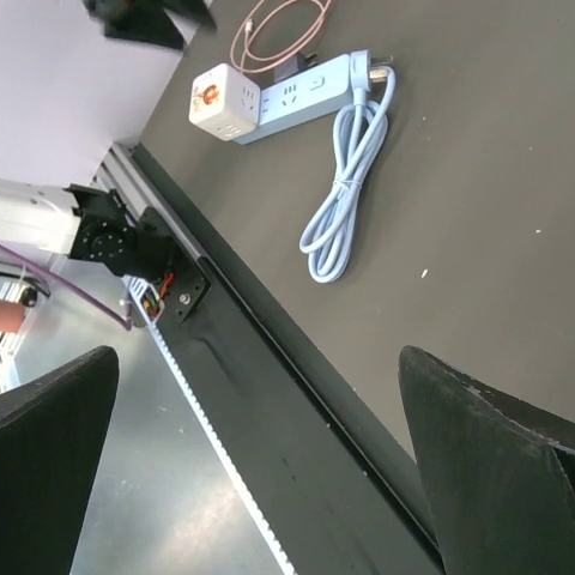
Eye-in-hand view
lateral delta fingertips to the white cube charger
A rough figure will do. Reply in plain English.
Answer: Roughly 40 millimetres to the left for the white cube charger.
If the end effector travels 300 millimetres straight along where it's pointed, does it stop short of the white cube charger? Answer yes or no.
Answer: yes
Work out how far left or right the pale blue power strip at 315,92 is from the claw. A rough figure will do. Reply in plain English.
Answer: Looks like 52 millimetres to the right.
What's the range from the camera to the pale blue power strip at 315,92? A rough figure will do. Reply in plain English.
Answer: The depth is 477 millimetres.
